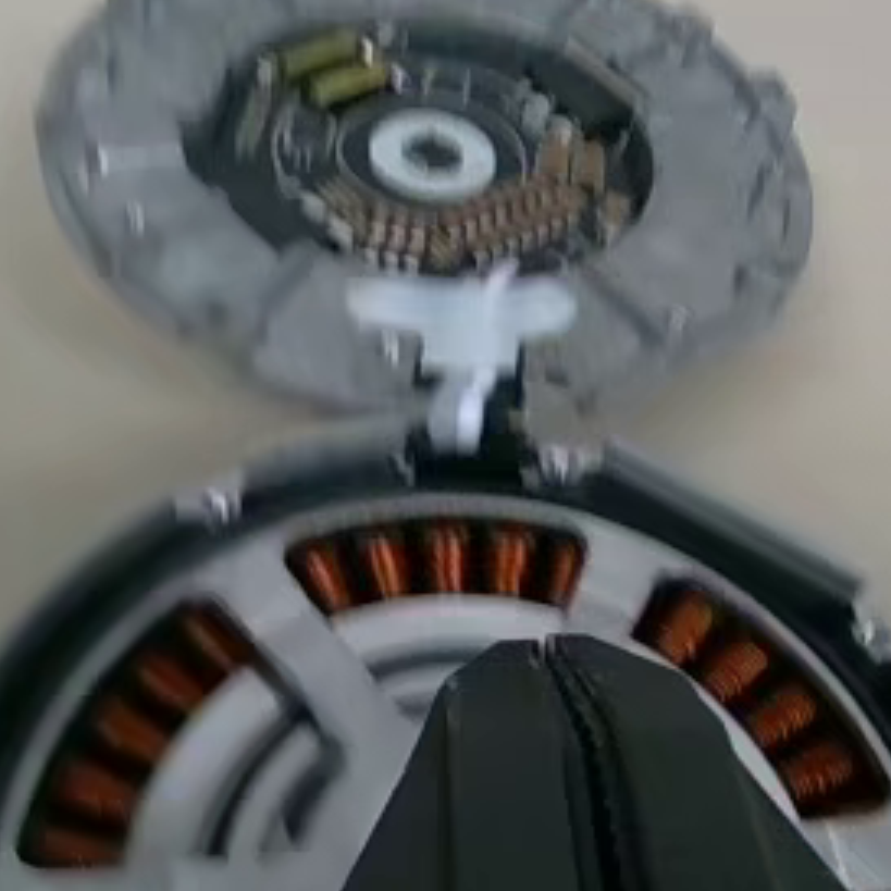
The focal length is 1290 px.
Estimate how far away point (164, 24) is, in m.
0.162
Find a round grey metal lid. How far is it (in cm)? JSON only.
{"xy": [321, 115], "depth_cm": 16.0}
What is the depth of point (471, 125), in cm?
16.4
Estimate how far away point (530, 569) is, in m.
0.128
